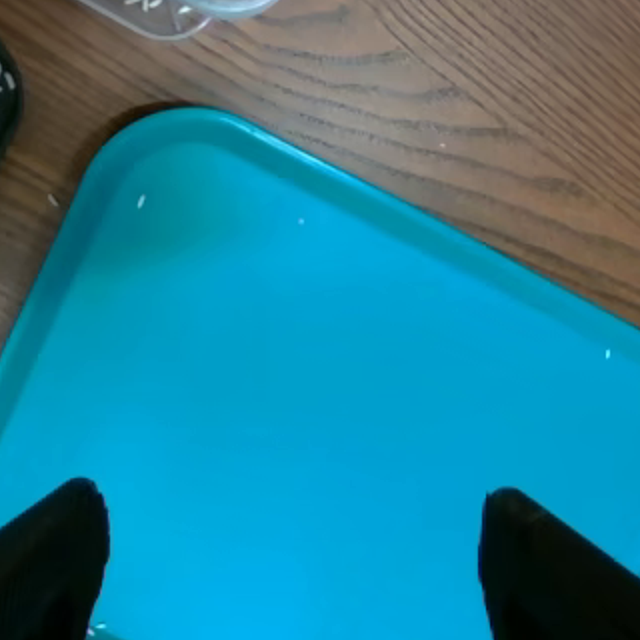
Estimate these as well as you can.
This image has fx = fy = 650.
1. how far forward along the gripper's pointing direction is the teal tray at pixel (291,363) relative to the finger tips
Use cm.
19.0 cm
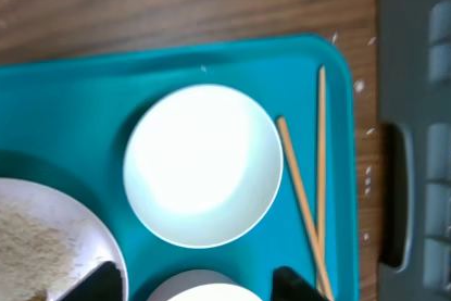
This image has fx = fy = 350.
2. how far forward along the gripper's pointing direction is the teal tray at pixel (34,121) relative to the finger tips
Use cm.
17.3 cm
